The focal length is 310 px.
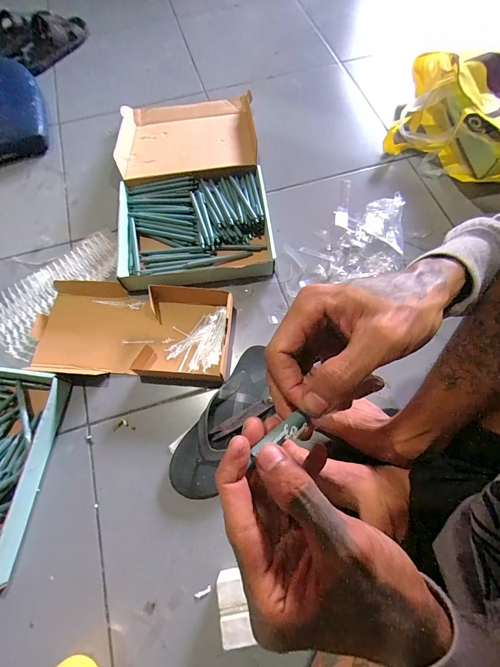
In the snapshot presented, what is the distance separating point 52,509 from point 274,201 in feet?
2.324

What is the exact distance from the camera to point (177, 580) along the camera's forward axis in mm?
451

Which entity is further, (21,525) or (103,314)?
(103,314)

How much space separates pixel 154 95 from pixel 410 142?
100.0cm

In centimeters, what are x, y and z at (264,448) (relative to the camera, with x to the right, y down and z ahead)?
(0.9, 6.8, 18.5)

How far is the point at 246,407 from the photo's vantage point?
52.1 cm

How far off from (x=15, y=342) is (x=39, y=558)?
364mm

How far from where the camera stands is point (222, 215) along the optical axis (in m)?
0.645

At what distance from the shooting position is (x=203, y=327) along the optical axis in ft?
1.943

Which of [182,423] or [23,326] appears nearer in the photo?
[182,423]

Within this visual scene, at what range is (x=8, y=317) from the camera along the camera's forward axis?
0.603 metres

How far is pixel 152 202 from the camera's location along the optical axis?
0.669m

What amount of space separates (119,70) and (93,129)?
1.853 feet

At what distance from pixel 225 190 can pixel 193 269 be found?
187 millimetres

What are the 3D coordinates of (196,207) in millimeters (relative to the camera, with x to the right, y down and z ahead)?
(-113, -267, 661)

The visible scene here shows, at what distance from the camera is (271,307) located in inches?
23.85

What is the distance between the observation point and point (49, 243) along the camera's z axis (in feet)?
2.178

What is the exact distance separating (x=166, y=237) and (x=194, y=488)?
1.579ft

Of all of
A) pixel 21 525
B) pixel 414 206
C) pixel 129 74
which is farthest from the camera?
pixel 129 74

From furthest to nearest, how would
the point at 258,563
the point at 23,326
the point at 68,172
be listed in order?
the point at 68,172
the point at 23,326
the point at 258,563

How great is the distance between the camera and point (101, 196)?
2.321 ft

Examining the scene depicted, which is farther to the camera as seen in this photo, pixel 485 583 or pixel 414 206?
pixel 414 206

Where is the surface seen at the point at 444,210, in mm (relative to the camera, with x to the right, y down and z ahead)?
(425, -268, 677)
